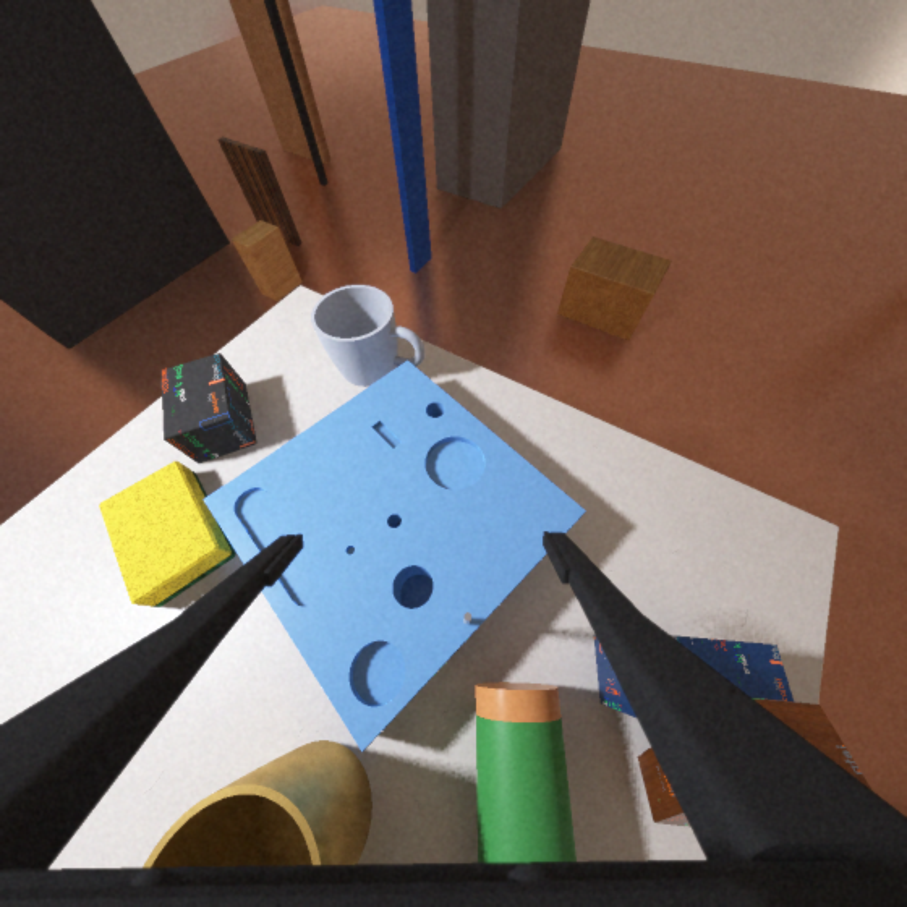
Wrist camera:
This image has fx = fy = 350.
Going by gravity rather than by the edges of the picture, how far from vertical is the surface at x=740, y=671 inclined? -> 90 deg.
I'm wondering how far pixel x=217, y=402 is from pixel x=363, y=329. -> 16.2 centimeters.
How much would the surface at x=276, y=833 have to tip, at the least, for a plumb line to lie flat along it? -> 90 deg.
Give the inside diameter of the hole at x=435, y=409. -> 1.7 centimeters.
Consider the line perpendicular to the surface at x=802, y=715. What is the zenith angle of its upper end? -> 23 deg.
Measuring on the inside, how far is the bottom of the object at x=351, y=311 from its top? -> 6.9 centimeters.
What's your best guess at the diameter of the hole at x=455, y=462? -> 4.9 centimeters.
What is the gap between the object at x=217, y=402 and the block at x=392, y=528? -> 5.3 centimeters.
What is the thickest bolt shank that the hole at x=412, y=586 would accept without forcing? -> 2.8 centimeters.
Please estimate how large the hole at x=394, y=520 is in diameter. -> 1.1 centimeters.
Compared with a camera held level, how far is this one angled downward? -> 61 deg.
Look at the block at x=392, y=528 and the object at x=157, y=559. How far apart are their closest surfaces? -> 1.0 centimeters.
